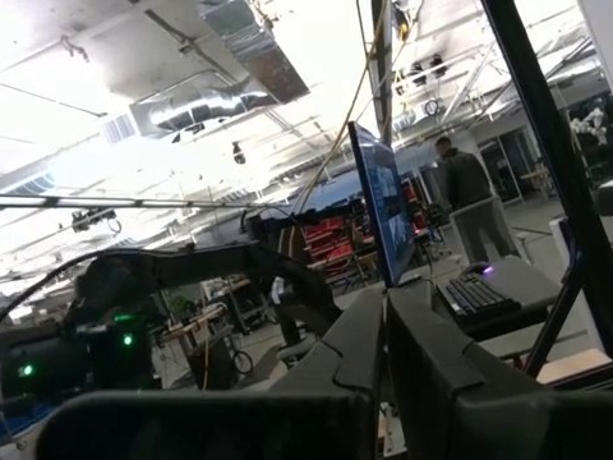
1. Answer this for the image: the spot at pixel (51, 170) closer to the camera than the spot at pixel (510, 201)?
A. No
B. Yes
B
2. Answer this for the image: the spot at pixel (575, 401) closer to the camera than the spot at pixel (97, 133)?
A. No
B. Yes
B
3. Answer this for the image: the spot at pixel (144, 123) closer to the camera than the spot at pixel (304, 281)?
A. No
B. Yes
A
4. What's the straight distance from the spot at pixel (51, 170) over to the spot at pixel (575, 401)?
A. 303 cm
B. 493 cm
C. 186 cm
B
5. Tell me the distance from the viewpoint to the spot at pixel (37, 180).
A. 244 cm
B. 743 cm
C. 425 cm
C
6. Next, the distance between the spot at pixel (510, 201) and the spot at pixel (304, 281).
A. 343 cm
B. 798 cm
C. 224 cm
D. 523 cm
D
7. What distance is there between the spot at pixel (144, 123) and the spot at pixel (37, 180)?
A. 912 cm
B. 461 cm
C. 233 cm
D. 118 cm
D
